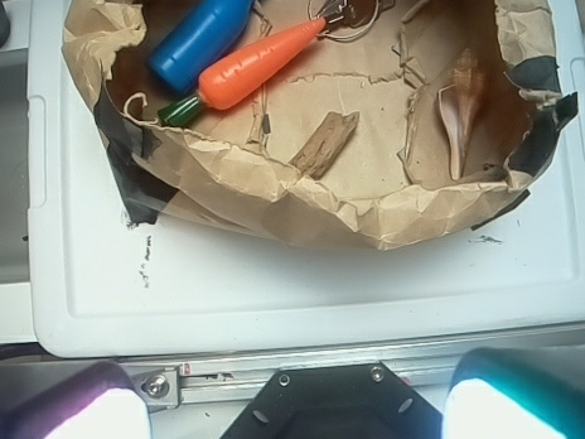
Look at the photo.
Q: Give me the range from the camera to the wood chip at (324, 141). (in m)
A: Roughly 0.301 m.
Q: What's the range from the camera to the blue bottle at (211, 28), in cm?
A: Roughly 27.8 cm.
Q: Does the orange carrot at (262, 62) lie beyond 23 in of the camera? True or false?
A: False.
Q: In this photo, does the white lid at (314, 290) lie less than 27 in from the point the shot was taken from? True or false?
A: True.
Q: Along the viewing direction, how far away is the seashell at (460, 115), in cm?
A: Roughly 29.2 cm.
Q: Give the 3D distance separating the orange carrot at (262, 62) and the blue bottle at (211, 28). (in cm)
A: Roughly 4.1 cm.
